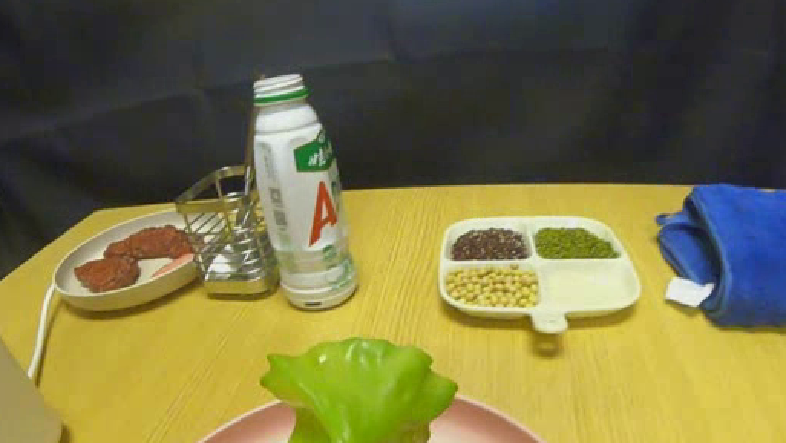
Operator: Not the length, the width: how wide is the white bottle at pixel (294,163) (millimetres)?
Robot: Approximately 56 mm.
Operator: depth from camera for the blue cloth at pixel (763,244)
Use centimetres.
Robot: I'd say 27.9 cm.
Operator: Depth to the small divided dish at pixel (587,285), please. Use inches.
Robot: Roughly 13.8 in.
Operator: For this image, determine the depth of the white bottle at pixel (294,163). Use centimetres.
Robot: Close to 32.1 cm.
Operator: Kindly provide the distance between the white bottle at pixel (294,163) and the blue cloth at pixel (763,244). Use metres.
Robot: Estimated: 0.351 m.
